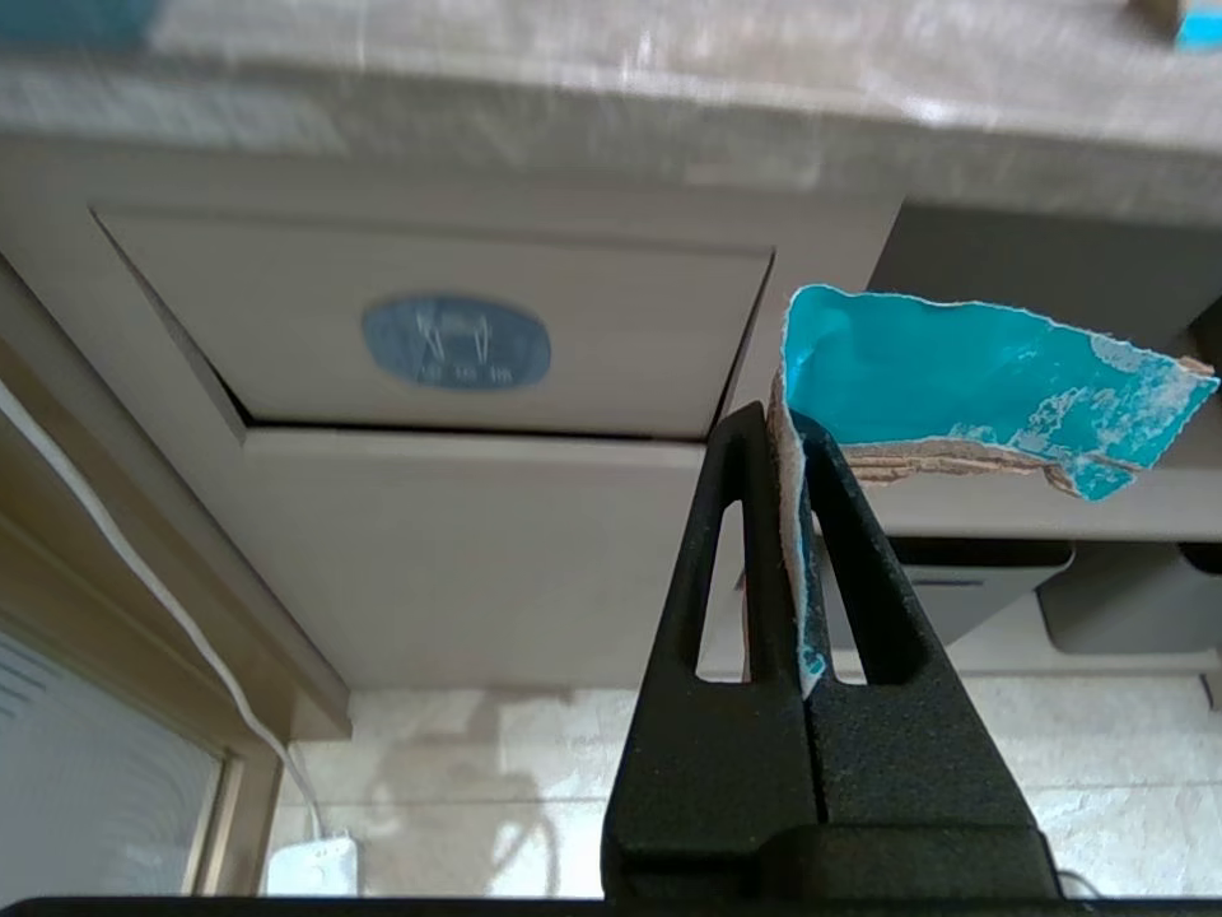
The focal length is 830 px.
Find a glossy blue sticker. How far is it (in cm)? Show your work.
Pixel: (451, 341)
Opposite edges: (365, 341), (549, 341)
Apparent size = 549 - 365 = 184 px
True size: about 10.1 cm
Distance = focal length * true size / apparent size = 830 * 10.1 / 184 = 45.6 cm
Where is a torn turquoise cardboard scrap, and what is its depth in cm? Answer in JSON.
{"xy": [909, 371], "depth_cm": 11.7}
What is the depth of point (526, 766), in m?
0.977
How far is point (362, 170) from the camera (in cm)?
33.7
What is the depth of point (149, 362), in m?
0.448
